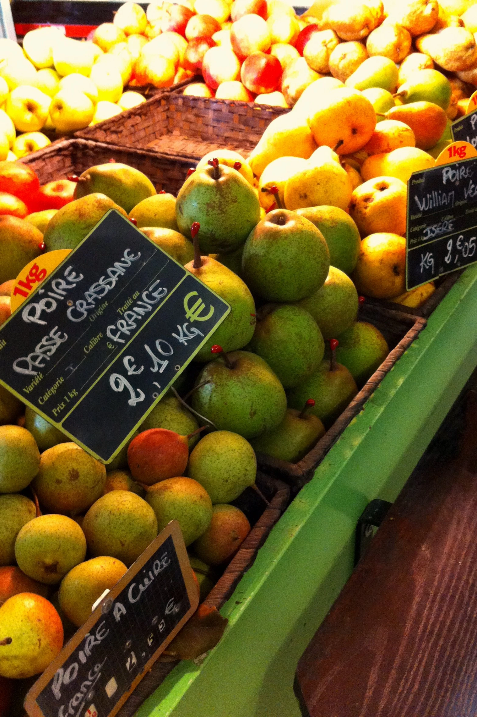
Q: I'd like to know the width of the pear located at x=234, y=297. Answer in cm.
A: 7.0 centimetres.
Q: I'd like to know the width of the red apple located at x=250, y=36. Answer in cm.
A: 7.1 centimetres.
Q: I'd like to know the width of the apple located at x=28, y=108. Answer in cm.
A: 6.7 centimetres.
Q: I'm trying to figure out if the fruit display bin located at x=186, y=126 or the yellow pear located at x=282, y=142 is closer to the camera. Which?
A: The yellow pear.
Q: Guess the length of the pear stem located at x=196, y=244. Answer in cm.
A: 3.9 centimetres.
Q: How big is the pear located at x=234, y=297 along its longest side (cm)?
A: 10.1 centimetres.
Q: In this picture, how far from the camera is the apple located at x=28, y=108 (cm)?
A: 124.2 centimetres.
